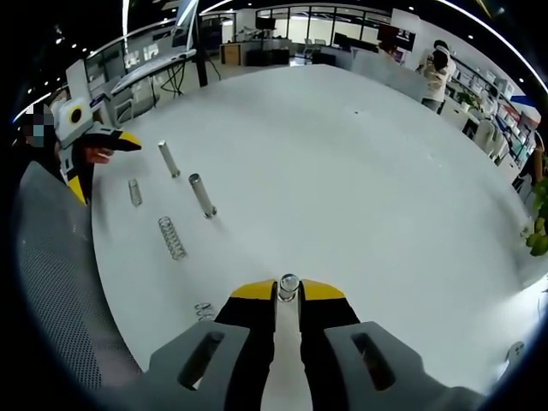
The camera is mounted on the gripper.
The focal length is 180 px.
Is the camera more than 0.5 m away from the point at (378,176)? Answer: no
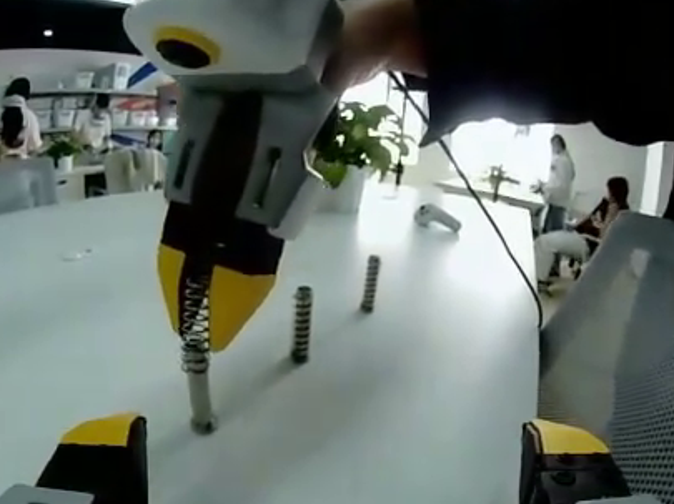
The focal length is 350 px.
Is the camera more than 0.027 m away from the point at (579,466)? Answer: yes
